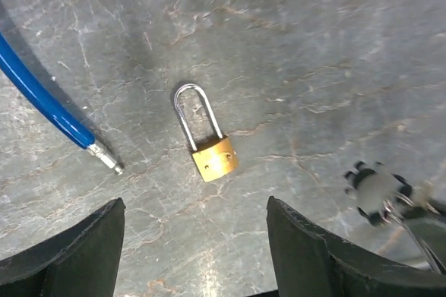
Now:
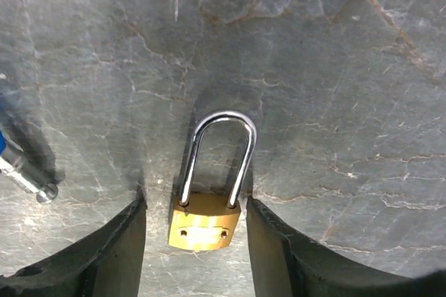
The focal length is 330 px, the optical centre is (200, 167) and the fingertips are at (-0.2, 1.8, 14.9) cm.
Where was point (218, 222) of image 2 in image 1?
[219, 149]
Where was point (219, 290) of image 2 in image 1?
[250, 226]
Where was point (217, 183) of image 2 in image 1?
[208, 132]
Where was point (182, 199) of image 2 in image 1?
[193, 149]
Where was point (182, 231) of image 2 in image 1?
[205, 166]
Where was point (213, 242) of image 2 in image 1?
[225, 166]
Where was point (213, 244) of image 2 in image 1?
[226, 167]
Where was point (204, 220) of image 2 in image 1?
[209, 152]
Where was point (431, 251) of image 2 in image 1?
[373, 138]
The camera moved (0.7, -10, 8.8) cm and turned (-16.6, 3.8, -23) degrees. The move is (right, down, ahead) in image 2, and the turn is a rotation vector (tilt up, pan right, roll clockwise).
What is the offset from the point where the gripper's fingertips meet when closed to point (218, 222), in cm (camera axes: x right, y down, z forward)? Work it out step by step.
In image 1: (219, 149)
Lens distortion: small
With the camera's turn undone = (219, 149) rotated by (16.6, -3.8, 23) degrees = (224, 57)
Parallax in y = 57 − 222 = -165 px
Pixels from centre = 57 − 167 = -110 px
Depth = (focal length × move down − pixels from centre × move ahead) / parallax = (330 × (-10) − (-110) × 8.8) / (-165) = (-3300 − (-968)) / (-165) = -2332 / (-165) = 14.1 cm
Right of the camera = (x − centre x) × depth / focal length = (218 − 200) × 14.1 / 330 = 0.8 cm
Down from the camera = (y − centre y) × depth / focal length = (222 − 167) × 14.1 / 330 = 2.4 cm
From the fingertips = (right, down, depth) − fingertips = (0.8, 2.4, 14.1) − (-0.2, 1.8, 14.9) = (1.0, 0.6, -0.8) cm
Between the fingers? yes
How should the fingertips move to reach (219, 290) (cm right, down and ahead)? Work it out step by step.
In image 1: (250, 226)
Lens distortion: small
With the camera's turn undone = (250, 226) rotated by (16.6, -3.8, 23) degrees = (220, 142)
Parallax in y = 142 − 290 = -148 px
Pixels from centre = 142 − 167 = -25 px
Depth = (focal length × move down − pixels from centre × move ahead) / parallax = (330 × (-10) − (-25) × 8.8) / (-148) = (-3300 − (-220)) / (-148) = -3080 / (-148) = 20.8 cm
Right of the camera = (x − centre x) × depth / focal length = (219 − 200) × 20.8 / 330 = 1.2 cm
Down from the camera = (y − centre y) × depth / focal length = (290 − 167) × 20.8 / 330 = 7.8 cm
From the fingertips = (right, down, depth) − fingertips = (1.2, 7.8, 20.8) − (-0.2, 1.8, 14.9) = (1.4, 6.0, 5.9) cm
Between the fingers? no
